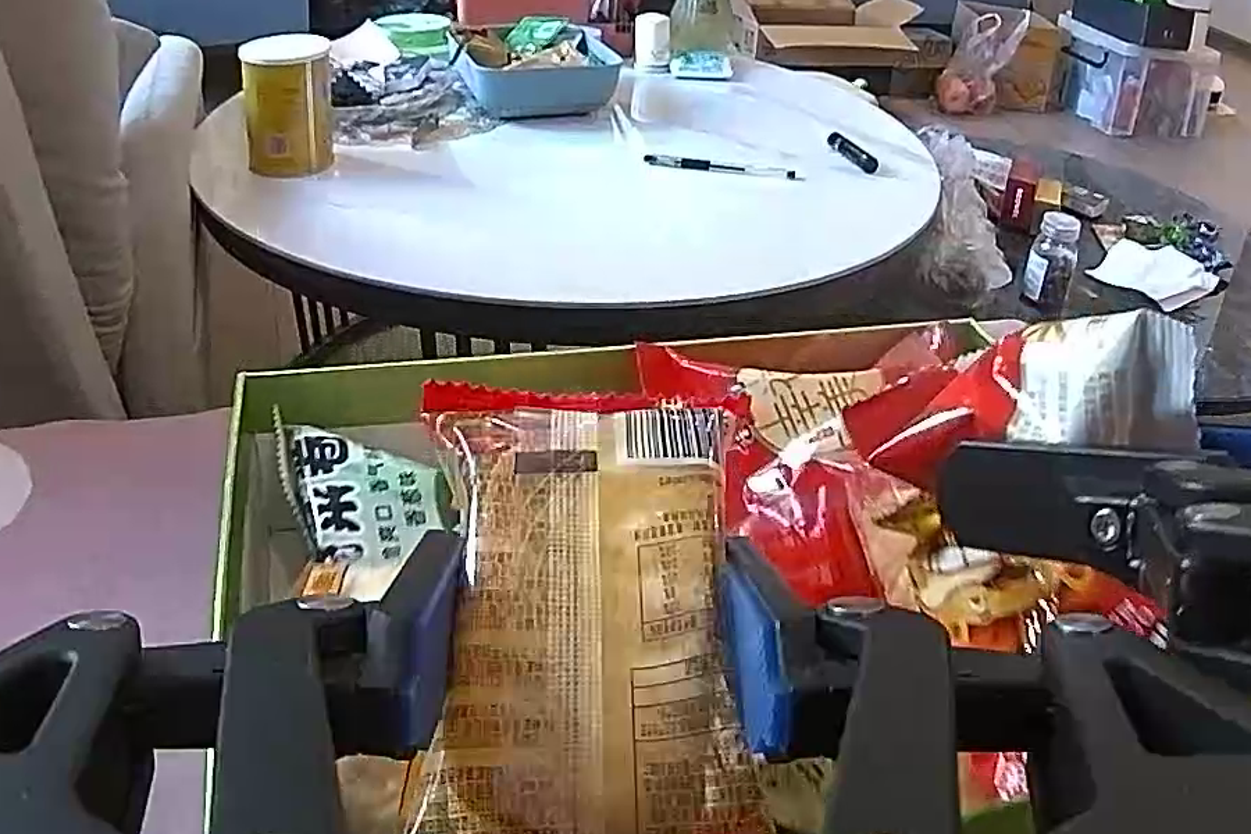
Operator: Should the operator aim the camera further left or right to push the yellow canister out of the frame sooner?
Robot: right
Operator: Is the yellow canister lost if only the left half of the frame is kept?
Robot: no
